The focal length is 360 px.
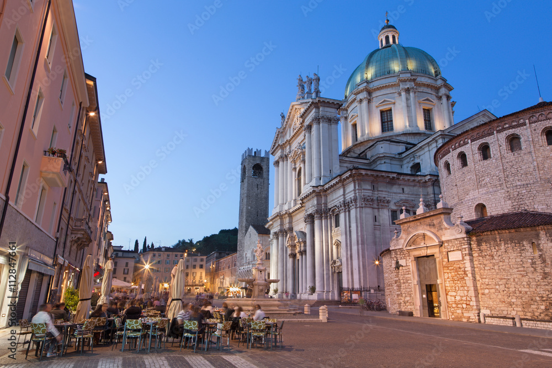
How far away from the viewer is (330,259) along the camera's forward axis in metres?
38.5

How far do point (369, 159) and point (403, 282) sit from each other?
25281 mm

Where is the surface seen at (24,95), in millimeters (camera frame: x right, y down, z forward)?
(-8318, -2922, 11977)

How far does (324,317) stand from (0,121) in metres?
16.5

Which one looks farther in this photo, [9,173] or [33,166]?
[33,166]

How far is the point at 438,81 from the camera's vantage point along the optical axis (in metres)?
50.1

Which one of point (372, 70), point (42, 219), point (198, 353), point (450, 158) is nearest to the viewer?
point (198, 353)

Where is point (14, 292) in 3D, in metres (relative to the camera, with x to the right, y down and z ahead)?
(-8.72, 3.61, 12.08)

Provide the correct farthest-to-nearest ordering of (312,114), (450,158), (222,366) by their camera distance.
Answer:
(312,114) → (450,158) → (222,366)

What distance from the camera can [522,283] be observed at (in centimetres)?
1669

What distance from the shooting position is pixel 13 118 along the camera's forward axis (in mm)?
11203

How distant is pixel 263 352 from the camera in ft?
33.2

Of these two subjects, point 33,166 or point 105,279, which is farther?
point 105,279

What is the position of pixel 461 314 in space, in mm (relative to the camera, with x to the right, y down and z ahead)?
(9596, 6730, 18703)

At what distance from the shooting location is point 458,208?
88.3 feet

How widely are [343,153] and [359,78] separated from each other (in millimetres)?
11537

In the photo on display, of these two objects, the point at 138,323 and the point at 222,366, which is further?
the point at 138,323

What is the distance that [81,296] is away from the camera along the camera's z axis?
12258 millimetres

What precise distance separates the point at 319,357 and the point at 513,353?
5517mm

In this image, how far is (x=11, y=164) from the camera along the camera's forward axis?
11477 mm

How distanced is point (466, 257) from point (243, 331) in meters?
12.9

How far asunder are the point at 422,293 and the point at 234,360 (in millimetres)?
16020

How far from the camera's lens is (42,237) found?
52.3 feet
